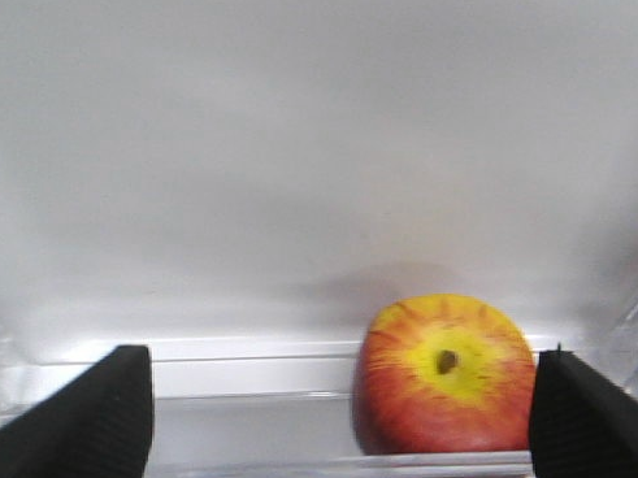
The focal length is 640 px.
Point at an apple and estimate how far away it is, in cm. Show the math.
Location: (443, 378)
Edge pixels: (444, 293), (448, 450)
Apparent size = √((448 - 444)² + (450 - 293)²) = 157 px
Actual size ≈ 5.8 cm
Depth = focal length · actual size / apparent size = 640 · 5.8 / 157 = 23.6 cm
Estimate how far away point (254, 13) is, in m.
0.174
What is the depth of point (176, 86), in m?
0.189
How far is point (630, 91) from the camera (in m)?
0.198
